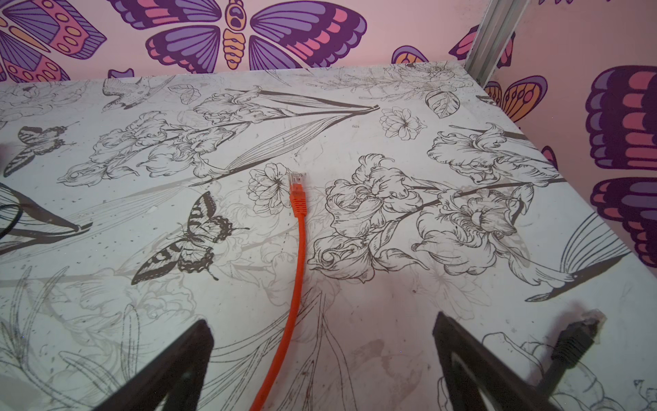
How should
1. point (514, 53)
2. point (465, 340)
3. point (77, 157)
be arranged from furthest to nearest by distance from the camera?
point (514, 53) → point (77, 157) → point (465, 340)

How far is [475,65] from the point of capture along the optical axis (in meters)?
0.393

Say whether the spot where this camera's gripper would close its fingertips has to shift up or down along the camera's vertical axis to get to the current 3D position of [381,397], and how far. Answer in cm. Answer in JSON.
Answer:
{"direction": "down", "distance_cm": 5.8}

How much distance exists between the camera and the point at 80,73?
383 millimetres

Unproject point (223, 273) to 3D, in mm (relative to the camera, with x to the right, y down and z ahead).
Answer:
(-77, 54, 182)

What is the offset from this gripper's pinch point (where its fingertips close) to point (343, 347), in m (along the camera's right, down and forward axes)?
(0.015, 0.040, 0.057)

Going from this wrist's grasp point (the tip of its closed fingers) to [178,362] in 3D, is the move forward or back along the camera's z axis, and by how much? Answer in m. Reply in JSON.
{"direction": "back", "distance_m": 0.020}

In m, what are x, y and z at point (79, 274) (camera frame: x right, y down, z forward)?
(-0.193, 0.056, 0.183)

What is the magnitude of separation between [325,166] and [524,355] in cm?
20.5

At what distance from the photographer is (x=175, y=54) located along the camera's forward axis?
14.63 inches

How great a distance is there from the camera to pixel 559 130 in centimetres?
28.9

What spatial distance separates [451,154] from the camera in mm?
258

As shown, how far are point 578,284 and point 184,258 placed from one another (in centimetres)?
30.4

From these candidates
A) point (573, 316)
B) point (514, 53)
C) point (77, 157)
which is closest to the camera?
point (573, 316)

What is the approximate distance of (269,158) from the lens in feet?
0.850

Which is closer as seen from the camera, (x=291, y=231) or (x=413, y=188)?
(x=291, y=231)

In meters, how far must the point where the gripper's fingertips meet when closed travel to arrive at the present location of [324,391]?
0.072

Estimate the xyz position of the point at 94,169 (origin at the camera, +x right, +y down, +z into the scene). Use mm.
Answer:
(-250, -31, 254)

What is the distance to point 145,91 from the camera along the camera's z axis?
0.349 meters

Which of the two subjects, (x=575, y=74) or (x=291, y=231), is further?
(x=575, y=74)

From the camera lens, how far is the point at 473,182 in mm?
233

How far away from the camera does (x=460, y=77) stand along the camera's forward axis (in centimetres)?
35.7

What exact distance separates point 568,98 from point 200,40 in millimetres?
505

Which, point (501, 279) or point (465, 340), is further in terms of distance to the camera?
point (501, 279)

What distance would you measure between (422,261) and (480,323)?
0.051 m

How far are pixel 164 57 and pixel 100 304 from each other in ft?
1.197

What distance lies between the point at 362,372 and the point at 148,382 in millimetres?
120
